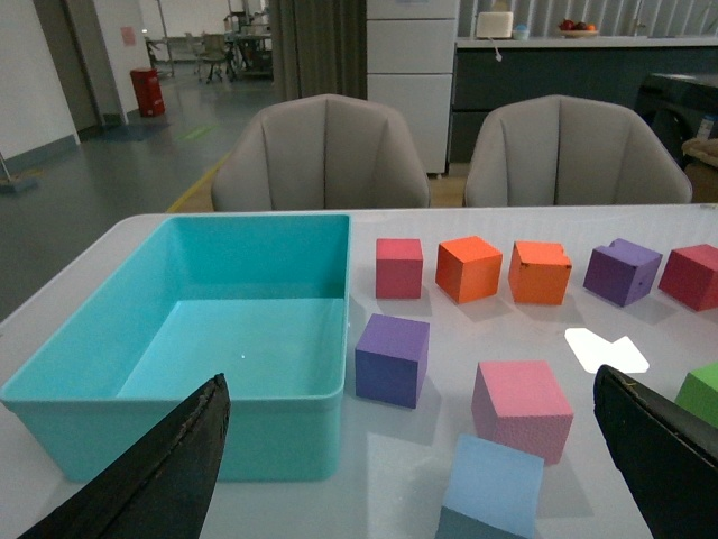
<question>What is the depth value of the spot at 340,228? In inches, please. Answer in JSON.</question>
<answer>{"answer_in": 22.5}</answer>
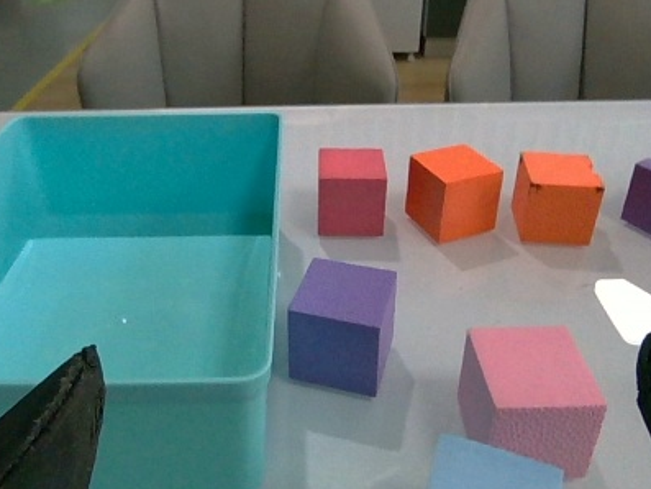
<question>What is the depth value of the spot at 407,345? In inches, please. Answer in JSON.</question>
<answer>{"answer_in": 18.7}</answer>
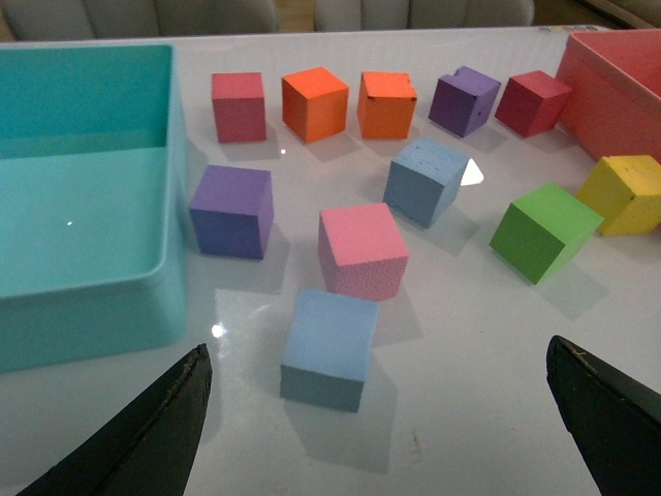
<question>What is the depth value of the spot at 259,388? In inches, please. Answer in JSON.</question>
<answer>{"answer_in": 12.2}</answer>
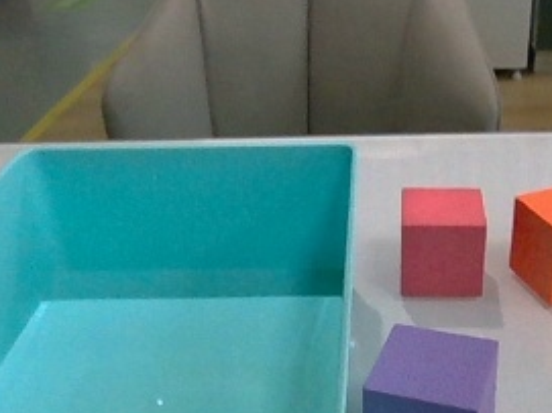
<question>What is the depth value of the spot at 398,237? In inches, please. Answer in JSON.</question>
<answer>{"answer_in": 25.9}</answer>
